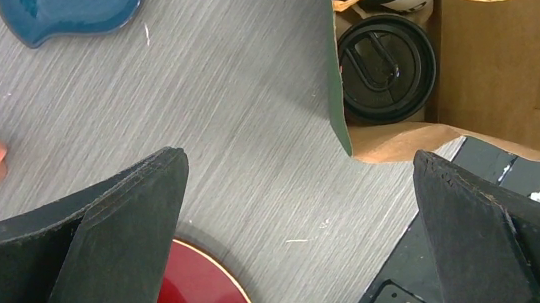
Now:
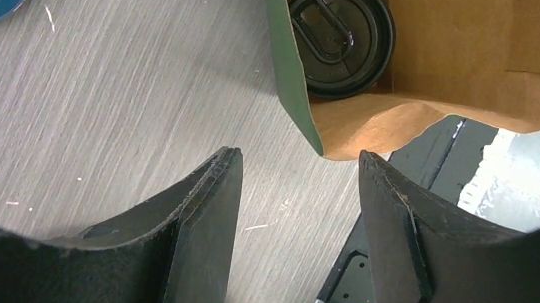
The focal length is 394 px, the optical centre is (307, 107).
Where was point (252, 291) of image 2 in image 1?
[285, 302]
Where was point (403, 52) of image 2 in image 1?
[450, 89]
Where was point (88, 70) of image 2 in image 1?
[170, 80]
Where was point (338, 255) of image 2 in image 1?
[371, 281]
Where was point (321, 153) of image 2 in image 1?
[350, 154]
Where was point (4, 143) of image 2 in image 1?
[96, 134]
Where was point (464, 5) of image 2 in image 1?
[504, 48]
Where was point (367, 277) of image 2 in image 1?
out of view
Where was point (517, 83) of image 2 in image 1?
out of view
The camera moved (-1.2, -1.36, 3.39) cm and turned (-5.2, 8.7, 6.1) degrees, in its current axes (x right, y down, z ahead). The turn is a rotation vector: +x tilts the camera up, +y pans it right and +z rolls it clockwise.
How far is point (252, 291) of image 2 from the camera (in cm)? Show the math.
Same point in image 1: (285, 302)
Lens distortion: small
Corrected for the turn = (285, 302) rotated by (5.2, -8.7, -6.1) degrees = (245, 266)
Shift in y = 266 - 291 = -25 px
Pixels from centre = 266 - 107 = 159 px
Depth = (focal length * move down - pixels from centre * move ahead) / shift = (394 * (-1.36) - 159 * 3.39) / (-25) = (-535.84 - 539.01) / (-25) = -1074.85 / (-25) = 43.0 cm
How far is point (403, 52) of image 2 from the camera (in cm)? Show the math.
Same point in image 1: (450, 89)
Lens distortion: small
Corrected for the turn = (450, 89) rotated by (5.2, -8.7, -6.1) degrees = (382, 43)
Shift in x = 382 - 403 = -21 px
Pixels from centre = 382 - 307 = 75 px
Depth = (focal length * move right - pixels from centre * move ahead) / shift = (394 * (-1.2) - 75 * 3.39) / (-21) = (-472.8 - 254.25) / (-21) = -727.05 / (-21) = 34.6 cm
